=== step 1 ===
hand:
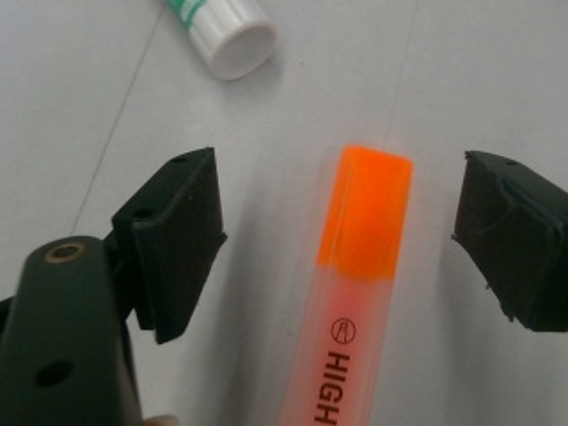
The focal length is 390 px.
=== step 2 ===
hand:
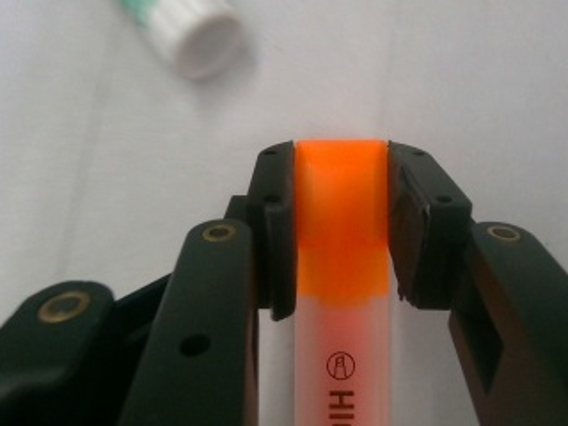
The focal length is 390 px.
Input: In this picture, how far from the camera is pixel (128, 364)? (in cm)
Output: I'd estimate 7 cm.
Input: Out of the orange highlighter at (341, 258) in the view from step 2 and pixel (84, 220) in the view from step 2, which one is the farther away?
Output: Pixel (84, 220) in the view from step 2 is the more distant one.
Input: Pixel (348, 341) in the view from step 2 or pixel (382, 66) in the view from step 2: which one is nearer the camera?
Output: Should be pixel (348, 341) in the view from step 2.
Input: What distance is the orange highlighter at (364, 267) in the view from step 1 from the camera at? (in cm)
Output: Somewhere near 11 cm.
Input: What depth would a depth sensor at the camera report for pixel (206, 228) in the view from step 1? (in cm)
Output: 10 cm.
